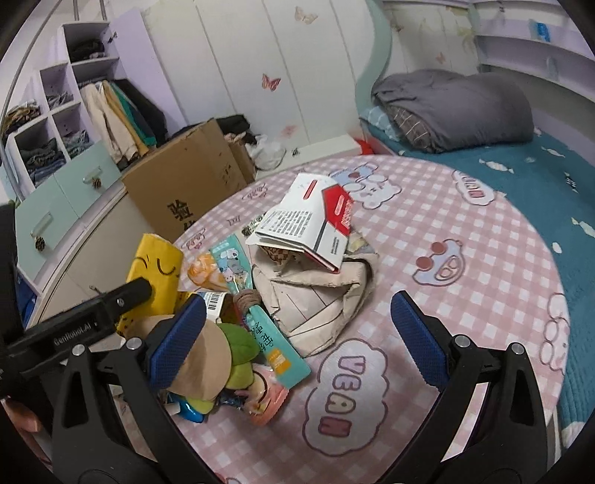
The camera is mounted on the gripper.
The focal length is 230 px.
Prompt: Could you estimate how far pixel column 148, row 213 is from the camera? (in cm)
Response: 91.4 cm

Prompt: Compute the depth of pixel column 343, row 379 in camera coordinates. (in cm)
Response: 14.3 cm

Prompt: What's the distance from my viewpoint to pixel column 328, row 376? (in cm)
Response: 14.8 cm

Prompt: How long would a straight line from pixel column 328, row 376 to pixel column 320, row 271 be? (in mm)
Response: 85 mm

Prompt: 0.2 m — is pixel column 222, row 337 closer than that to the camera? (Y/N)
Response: Y

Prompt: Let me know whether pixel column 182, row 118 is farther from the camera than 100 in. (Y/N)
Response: N

